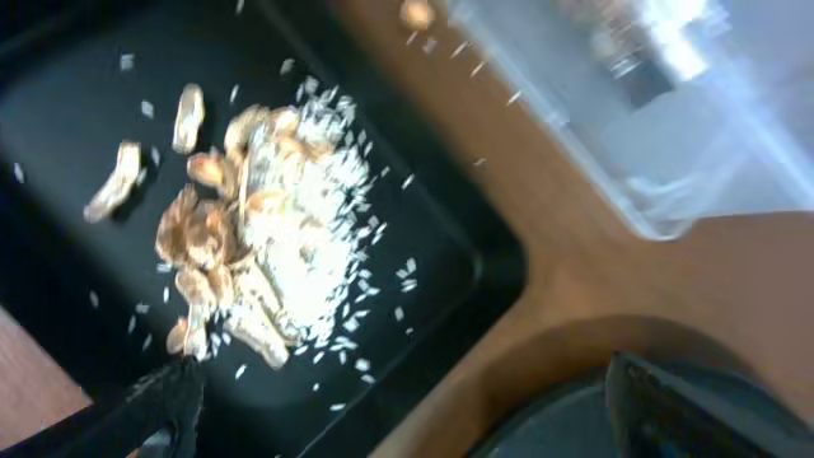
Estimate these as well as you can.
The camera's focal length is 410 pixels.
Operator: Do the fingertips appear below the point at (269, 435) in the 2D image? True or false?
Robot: False
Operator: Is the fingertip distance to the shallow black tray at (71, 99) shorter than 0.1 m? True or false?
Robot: False
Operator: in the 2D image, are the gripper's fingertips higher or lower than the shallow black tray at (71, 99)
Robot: Lower
